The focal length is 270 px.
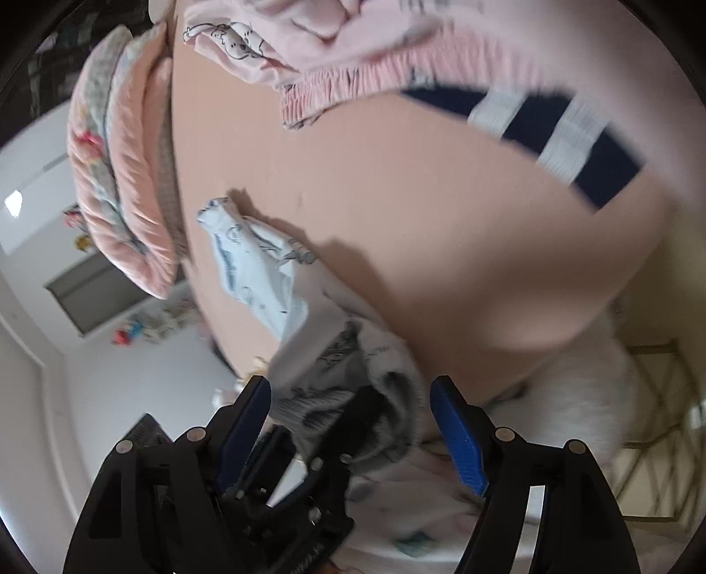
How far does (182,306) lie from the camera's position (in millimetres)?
2317

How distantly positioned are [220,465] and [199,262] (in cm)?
82.3

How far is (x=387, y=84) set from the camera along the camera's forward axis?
0.228 feet

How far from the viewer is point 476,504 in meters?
0.134

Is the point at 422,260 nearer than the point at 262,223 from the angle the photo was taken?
Yes

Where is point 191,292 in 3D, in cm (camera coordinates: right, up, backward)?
(-167.5, 15.0, -246.7)

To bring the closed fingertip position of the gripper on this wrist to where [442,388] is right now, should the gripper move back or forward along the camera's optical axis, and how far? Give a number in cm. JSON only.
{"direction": "back", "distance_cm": 2.4}

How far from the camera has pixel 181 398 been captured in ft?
6.347

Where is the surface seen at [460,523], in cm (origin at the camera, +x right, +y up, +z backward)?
(6.8, -13.7, -12.1)

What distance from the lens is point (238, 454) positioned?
80mm

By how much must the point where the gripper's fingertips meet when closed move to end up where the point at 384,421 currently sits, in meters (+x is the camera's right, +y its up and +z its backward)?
(0.015, -0.023, -0.002)

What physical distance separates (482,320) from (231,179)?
0.284 metres

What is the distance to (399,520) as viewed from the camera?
134mm

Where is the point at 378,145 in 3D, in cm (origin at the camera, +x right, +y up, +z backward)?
(1.1, 6.8, -10.1)

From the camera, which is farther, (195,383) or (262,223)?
(195,383)

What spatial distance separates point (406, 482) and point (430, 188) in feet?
0.582

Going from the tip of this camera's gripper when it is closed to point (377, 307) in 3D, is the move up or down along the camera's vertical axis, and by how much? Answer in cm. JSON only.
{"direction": "up", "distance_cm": 3.6}

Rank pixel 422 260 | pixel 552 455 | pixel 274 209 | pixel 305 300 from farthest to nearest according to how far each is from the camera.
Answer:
pixel 274 209 > pixel 305 300 > pixel 422 260 > pixel 552 455

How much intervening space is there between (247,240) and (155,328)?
2638 mm

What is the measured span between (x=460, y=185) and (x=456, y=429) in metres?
0.088

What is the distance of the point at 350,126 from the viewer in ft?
0.350

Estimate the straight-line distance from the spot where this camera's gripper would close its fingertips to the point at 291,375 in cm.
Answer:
3.5

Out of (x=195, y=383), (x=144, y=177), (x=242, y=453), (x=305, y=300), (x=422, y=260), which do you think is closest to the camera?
(x=242, y=453)

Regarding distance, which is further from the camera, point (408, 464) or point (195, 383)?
point (195, 383)

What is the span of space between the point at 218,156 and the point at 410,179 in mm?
280

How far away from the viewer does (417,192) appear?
99 mm

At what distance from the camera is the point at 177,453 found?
0.203ft
